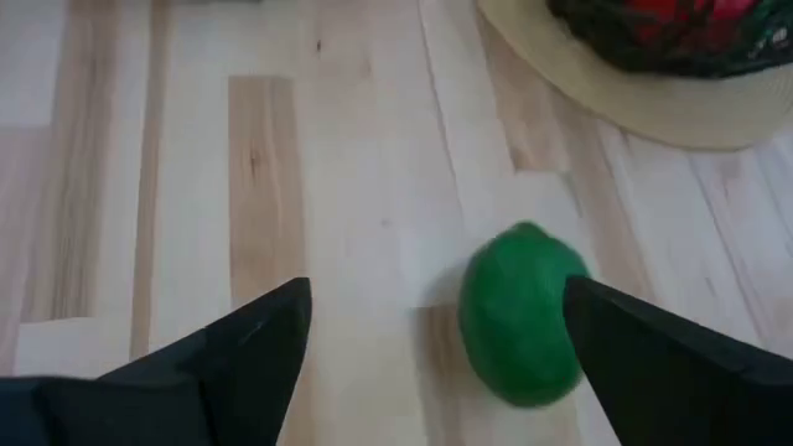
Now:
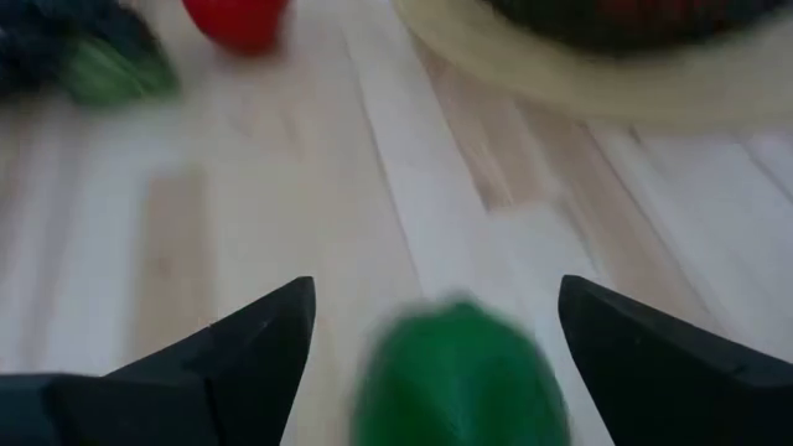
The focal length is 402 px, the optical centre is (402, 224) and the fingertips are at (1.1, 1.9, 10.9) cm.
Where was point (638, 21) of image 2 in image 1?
[659, 49]
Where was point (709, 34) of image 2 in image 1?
[696, 73]
